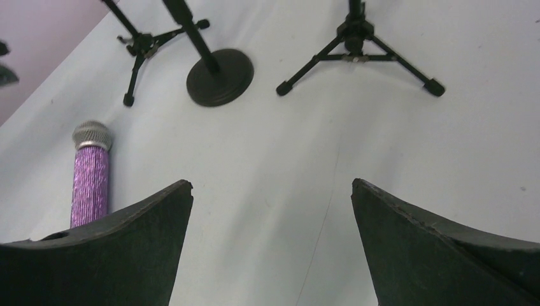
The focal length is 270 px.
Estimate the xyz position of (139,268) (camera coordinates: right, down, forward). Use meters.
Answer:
(-0.045, 0.038, 0.091)

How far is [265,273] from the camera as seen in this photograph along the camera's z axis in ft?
0.902

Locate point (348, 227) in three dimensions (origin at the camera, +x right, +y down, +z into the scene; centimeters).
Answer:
(7.7, 7.3, 27.4)

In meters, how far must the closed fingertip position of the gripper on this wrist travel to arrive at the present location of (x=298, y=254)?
0.154

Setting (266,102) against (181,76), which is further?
(181,76)

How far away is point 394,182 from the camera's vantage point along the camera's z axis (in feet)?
0.927

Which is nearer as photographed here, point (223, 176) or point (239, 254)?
point (239, 254)

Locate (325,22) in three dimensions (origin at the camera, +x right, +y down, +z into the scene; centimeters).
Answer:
(8.4, -20.7, 43.0)

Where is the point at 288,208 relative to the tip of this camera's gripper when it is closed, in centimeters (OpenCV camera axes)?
(1.9, 4.3, 15.2)

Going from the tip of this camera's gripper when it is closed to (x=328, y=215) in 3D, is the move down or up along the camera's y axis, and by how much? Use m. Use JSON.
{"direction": "down", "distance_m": 0.046}

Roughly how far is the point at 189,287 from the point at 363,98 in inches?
11.70

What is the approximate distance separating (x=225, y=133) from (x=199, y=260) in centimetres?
16.4

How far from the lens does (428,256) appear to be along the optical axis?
7.7cm

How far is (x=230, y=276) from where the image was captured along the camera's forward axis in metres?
0.284

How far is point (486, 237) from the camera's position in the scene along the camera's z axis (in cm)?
7.4

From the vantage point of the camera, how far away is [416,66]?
344 mm

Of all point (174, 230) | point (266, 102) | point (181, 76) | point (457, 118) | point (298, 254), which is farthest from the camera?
point (181, 76)

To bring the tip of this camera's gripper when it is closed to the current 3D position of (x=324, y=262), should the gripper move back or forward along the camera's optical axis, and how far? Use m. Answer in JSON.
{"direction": "forward", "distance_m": 0.116}

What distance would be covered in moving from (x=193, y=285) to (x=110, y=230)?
242mm

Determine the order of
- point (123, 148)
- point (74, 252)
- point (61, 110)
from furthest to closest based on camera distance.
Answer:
point (61, 110) > point (123, 148) > point (74, 252)

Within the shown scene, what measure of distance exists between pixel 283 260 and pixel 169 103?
0.999 ft

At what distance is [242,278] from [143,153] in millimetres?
238

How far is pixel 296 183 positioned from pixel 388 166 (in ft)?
0.333

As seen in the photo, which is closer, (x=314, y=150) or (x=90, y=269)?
(x=90, y=269)

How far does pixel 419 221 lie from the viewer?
0.088m

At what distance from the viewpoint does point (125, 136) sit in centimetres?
43.1

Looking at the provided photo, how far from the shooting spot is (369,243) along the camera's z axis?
12.5 centimetres
